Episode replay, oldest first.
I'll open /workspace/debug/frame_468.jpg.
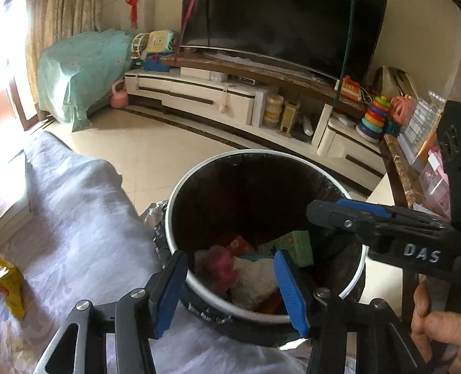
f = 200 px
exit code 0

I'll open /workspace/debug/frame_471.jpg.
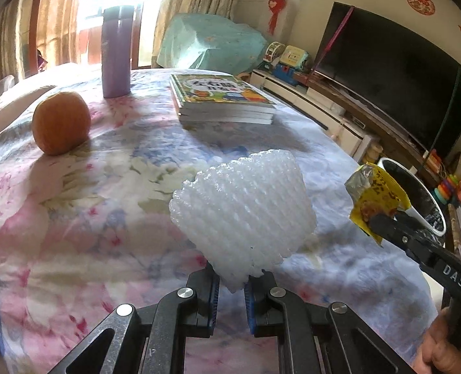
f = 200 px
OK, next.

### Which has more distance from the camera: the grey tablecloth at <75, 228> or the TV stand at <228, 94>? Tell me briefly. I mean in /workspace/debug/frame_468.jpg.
The TV stand, by depth.

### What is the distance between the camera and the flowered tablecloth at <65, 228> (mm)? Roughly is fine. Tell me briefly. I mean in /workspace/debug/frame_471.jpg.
Roughly 123 mm.

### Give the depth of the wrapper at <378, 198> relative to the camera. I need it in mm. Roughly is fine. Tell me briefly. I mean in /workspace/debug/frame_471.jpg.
136 mm from the camera.

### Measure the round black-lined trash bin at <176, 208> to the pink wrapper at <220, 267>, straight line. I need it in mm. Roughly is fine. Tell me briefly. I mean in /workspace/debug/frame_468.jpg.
Roughly 75 mm.

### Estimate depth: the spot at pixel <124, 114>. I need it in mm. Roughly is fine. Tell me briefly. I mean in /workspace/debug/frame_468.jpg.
1343 mm, roughly.

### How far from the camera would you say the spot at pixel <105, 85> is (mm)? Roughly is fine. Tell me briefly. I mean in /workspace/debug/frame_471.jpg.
The camera is 299 mm from the spot at pixel <105, 85>.

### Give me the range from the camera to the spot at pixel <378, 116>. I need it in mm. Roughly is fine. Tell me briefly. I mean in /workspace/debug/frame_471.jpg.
That's 945 mm.

